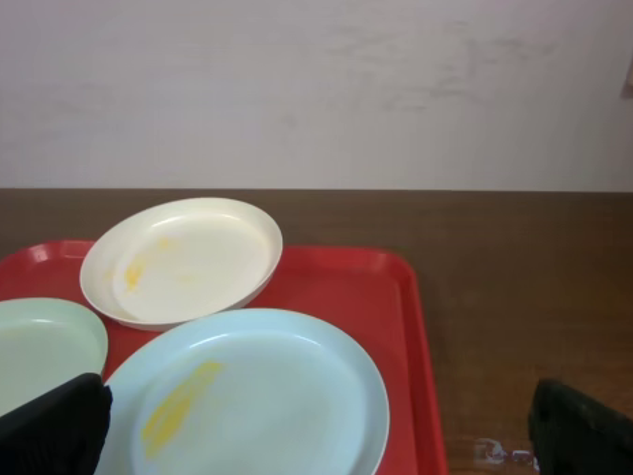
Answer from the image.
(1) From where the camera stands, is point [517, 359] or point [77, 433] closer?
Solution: point [77, 433]
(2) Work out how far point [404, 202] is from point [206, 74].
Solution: 11.9 inches
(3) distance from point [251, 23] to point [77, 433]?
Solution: 21.2 inches
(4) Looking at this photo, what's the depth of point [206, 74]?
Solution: 22.2 inches
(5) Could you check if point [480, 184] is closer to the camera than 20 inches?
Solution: no
